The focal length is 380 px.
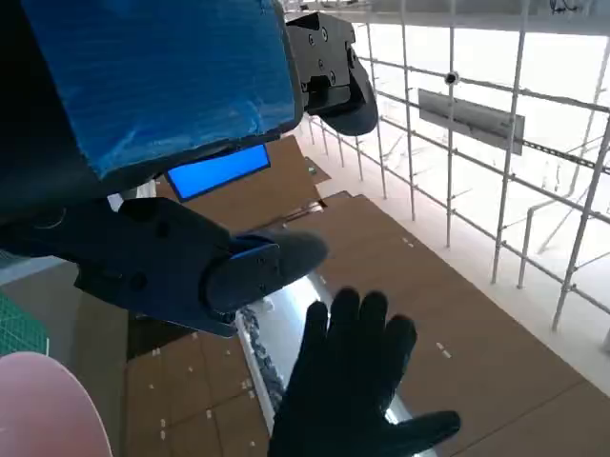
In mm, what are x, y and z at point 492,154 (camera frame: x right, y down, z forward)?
(1452, -587, 2860)

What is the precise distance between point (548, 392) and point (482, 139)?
72.64 inches

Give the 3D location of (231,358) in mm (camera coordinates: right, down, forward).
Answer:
(-464, 817, 2386)

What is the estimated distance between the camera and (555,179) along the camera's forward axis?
2448 mm

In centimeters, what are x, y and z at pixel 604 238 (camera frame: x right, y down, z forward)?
(186.7, 4.7, 229.4)

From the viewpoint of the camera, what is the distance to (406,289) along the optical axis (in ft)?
8.293

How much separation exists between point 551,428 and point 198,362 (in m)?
1.941

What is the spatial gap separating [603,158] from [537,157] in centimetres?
52.2

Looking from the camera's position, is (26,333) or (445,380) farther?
(445,380)

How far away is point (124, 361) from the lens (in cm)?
255.0

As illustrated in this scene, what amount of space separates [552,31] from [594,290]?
1588mm

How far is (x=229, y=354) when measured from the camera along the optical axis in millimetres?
2420

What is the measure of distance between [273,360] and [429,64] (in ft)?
8.705

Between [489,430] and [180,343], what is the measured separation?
1.927m

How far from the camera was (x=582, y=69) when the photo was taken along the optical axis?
6.723 feet

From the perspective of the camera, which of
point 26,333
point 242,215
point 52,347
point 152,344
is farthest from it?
point 242,215

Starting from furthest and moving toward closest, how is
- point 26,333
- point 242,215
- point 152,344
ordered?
point 242,215 > point 152,344 > point 26,333

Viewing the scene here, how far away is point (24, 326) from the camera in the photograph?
495mm

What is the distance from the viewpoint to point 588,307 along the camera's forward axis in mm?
2395

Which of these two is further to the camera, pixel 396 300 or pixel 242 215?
pixel 242 215

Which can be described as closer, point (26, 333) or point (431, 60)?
point (26, 333)

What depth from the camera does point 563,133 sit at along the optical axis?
2294 mm

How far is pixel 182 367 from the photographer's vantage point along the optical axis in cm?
239.2
